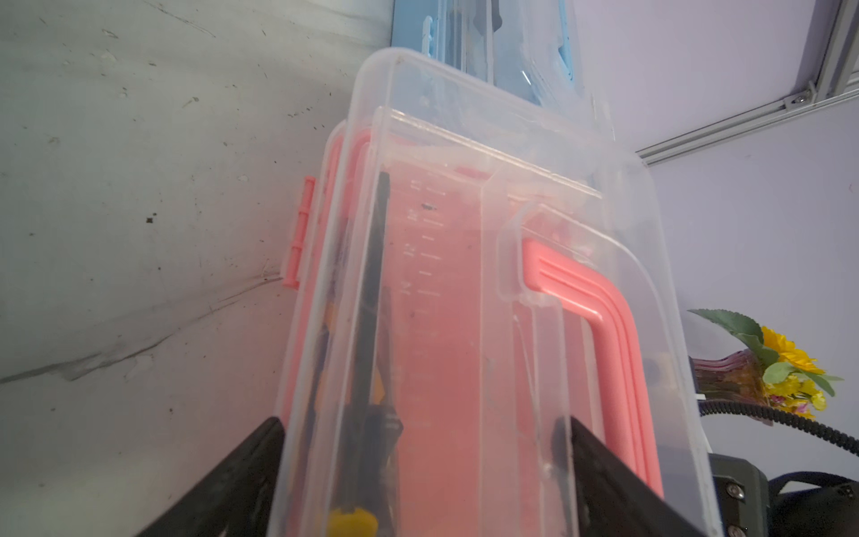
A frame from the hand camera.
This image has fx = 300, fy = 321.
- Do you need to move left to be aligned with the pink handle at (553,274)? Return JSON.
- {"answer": false}
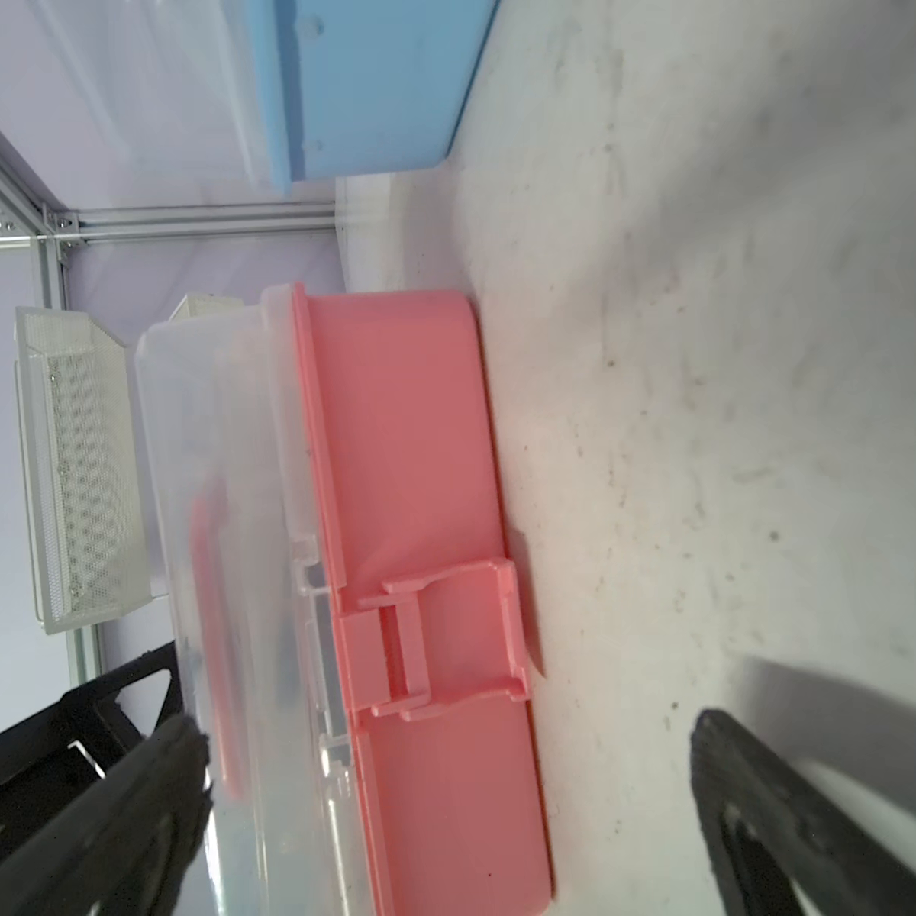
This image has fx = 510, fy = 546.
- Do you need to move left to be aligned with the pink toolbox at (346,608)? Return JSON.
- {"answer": true}
